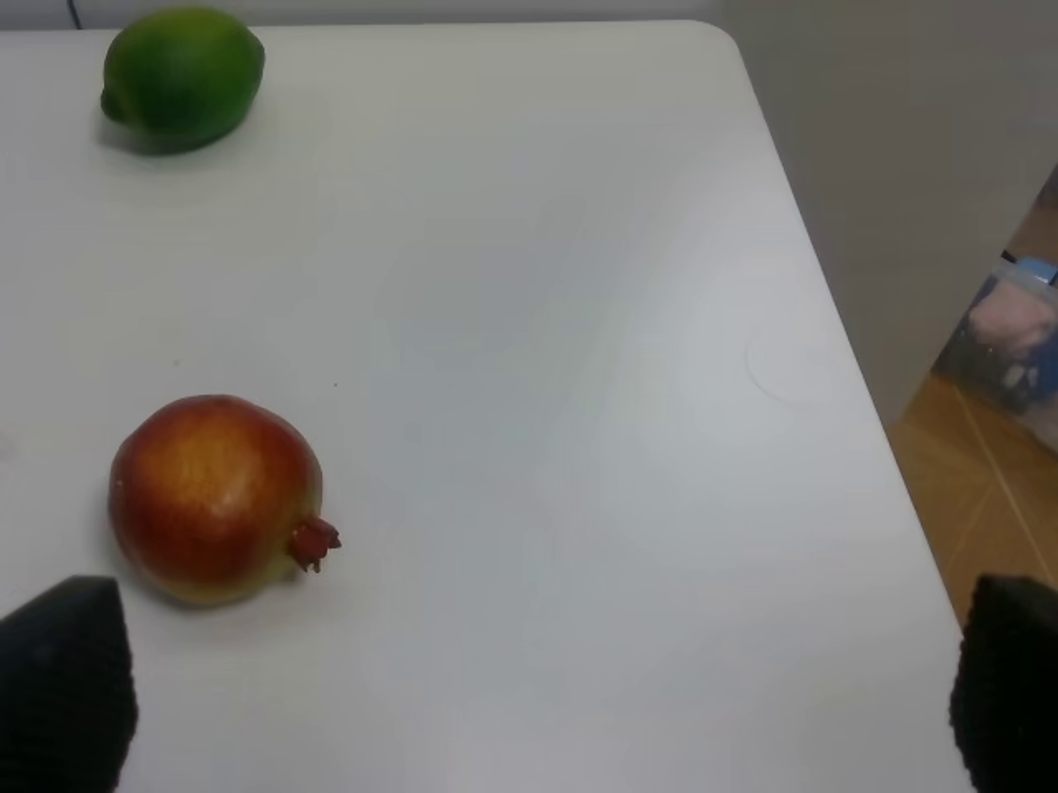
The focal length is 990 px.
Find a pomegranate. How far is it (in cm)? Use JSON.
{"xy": [215, 479], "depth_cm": 33.9}
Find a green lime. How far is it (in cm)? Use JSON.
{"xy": [182, 70], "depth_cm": 50.1}
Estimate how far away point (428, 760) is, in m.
0.340
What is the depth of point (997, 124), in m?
0.749
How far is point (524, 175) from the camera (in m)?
0.539
